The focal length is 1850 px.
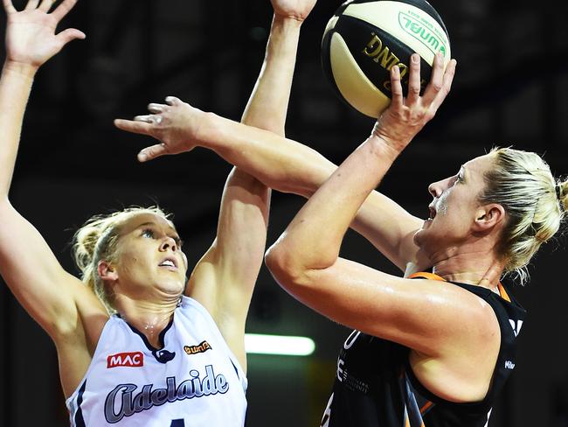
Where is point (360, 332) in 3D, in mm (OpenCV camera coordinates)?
(190, 295, 4605)

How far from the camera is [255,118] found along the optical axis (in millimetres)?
5203

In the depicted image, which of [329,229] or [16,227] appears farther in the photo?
[16,227]

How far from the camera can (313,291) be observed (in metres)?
4.08

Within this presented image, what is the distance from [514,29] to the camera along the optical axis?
15.7m

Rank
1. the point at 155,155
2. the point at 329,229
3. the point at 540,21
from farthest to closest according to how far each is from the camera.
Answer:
the point at 540,21, the point at 155,155, the point at 329,229

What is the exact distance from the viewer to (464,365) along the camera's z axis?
424cm

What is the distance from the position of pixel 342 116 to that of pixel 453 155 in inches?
42.0

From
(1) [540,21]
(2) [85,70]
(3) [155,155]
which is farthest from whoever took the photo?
(1) [540,21]

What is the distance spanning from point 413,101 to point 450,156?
1120 centimetres

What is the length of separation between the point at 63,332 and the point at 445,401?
1248 mm

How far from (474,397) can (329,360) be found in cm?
994

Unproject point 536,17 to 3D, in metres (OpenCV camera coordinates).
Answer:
(2.16, -1.68, 15.83)

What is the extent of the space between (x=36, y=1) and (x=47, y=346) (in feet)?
26.9

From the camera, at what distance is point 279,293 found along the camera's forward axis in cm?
1430

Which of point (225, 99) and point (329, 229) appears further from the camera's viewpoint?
point (225, 99)

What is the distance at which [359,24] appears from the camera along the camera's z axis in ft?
14.9

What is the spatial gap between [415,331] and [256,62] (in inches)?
401

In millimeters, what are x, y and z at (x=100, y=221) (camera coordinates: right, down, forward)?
(-585, 27, 5914)

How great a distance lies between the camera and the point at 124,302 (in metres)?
5.35

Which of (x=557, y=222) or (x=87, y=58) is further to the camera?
(x=87, y=58)

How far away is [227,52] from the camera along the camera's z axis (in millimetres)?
14437

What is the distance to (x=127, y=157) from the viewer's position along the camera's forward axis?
45.9ft
